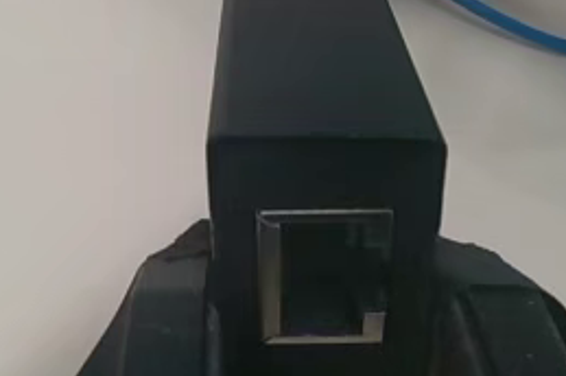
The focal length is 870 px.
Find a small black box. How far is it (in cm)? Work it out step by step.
Position in the image: (324, 145)
Edge pixels: (213, 280), (431, 280)
Apparent size = 431 - 213 = 218 px
Real size: about 1.9 cm
Depth = focal length * real size / apparent size = 870 * 1.9 / 218 = 7.6 cm
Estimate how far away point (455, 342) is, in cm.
7.5
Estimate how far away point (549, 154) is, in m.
0.303
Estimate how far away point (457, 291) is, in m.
0.077
